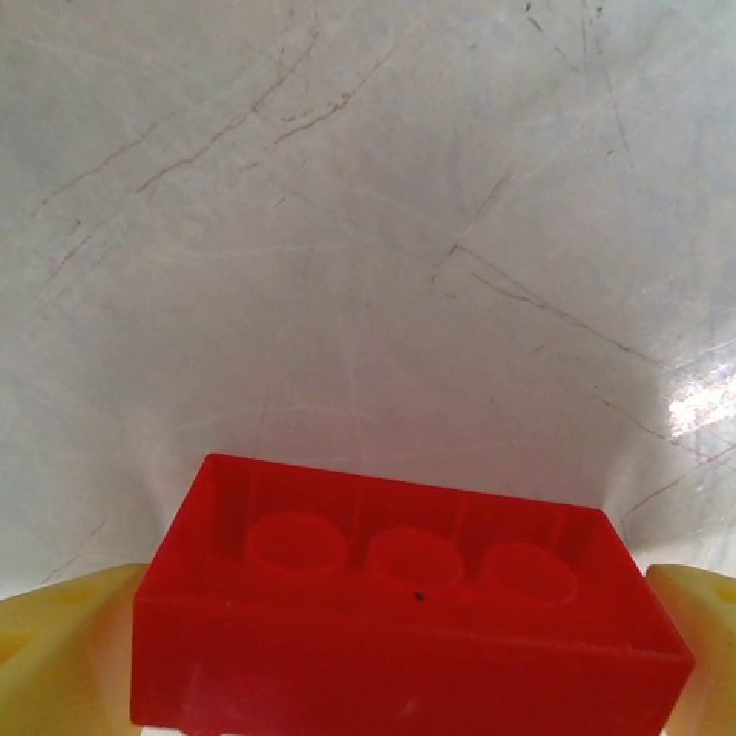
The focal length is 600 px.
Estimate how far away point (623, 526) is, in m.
0.099
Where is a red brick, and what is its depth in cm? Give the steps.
Pixel: (408, 614)
Edges: (137, 594), (653, 594)
Size in the image = 653 - 137 = 516 px
Physical size ≈ 6.4 cm
Distance = focal length × physical size / size in the image = 600 × 6.4 / 516 = 7.4 cm
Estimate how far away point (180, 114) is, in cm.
7.5
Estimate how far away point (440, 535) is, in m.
0.089
